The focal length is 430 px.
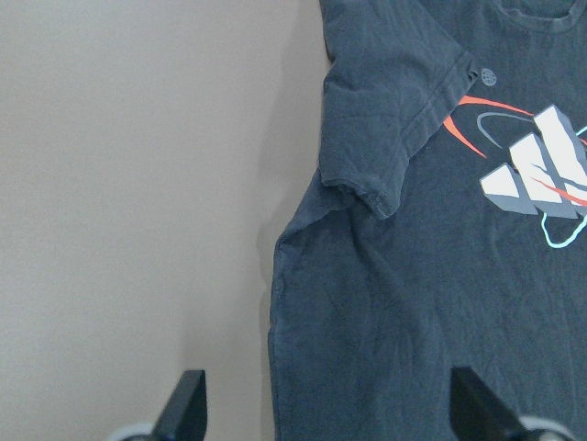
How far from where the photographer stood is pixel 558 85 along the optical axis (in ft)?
1.303

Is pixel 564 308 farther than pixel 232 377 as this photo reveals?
Yes

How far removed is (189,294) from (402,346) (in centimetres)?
14.4

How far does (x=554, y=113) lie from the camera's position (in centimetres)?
38.8

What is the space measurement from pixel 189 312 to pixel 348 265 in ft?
0.348

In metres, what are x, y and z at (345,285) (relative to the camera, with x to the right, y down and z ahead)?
(0.034, 0.041, 0.281)

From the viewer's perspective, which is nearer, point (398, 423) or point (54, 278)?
point (54, 278)

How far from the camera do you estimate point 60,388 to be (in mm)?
219

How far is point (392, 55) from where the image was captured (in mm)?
315

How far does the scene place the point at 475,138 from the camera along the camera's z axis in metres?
0.350

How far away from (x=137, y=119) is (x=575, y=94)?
0.395m

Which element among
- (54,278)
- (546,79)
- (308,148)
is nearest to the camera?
(54,278)

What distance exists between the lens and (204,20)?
0.960 feet

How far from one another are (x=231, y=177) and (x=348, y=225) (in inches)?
3.35

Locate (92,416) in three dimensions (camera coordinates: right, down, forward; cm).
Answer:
(-10.5, 10.1, 22.1)

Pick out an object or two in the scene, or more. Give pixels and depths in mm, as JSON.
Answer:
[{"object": "shirt", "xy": [413, 276], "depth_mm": 300}]

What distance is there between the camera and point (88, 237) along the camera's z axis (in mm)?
239

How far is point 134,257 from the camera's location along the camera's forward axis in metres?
0.245
